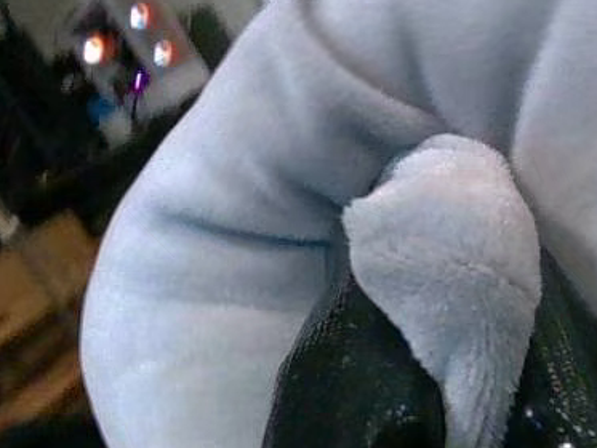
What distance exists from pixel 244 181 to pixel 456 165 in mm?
43

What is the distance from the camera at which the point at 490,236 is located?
0.06 m

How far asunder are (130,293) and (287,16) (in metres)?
0.06

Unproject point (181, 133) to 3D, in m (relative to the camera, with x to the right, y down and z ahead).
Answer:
(-0.021, -0.017, 0.122)

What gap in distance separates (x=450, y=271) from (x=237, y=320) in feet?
0.19

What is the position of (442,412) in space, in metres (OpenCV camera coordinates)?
(0.013, 0.017, 0.059)

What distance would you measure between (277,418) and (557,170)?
0.149 ft

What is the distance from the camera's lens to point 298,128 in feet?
0.32

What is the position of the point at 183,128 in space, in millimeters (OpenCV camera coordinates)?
(-21, -18, 122)

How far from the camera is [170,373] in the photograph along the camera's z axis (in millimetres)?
115

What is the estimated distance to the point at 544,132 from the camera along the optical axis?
0.259 ft

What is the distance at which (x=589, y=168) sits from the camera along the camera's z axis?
0.07 metres

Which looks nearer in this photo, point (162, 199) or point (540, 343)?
point (540, 343)

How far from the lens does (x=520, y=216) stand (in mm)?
64

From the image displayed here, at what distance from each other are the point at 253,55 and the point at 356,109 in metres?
0.02

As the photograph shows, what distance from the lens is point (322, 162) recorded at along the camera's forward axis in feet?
0.32

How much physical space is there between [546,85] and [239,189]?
0.05 m

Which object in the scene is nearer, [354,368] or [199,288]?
[354,368]

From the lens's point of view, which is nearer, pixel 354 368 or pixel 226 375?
pixel 354 368

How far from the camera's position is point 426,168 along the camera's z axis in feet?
0.24

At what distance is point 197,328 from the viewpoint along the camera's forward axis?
4.46 inches
